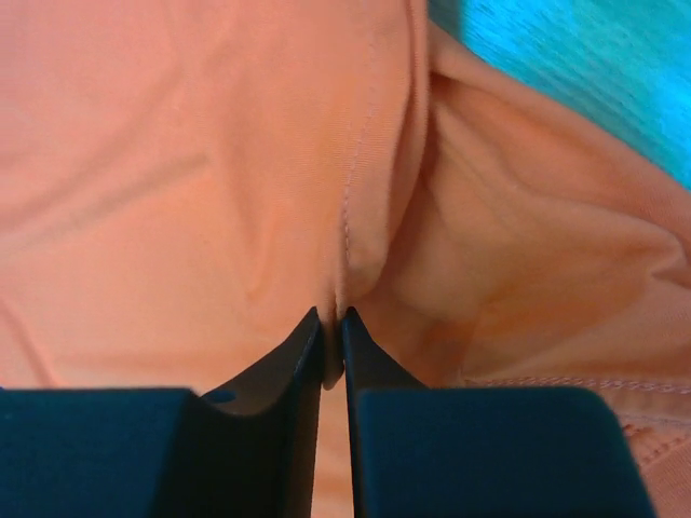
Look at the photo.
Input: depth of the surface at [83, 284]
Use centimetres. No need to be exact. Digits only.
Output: 25
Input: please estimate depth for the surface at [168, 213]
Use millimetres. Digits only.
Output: 195
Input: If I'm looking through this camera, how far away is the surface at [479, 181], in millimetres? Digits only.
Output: 121
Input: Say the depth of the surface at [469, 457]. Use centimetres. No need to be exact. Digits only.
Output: 3
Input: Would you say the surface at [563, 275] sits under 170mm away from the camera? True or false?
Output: true
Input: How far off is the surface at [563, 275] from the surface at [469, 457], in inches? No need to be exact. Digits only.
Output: 4
